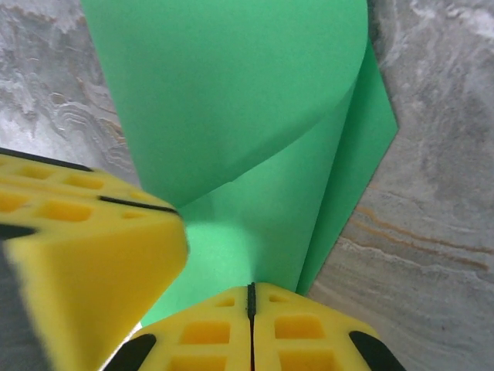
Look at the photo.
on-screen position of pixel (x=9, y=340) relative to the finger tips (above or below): below
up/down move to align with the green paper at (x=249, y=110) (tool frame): up: 5.4 cm
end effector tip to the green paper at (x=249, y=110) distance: 5.8 cm
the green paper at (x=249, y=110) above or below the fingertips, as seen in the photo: above
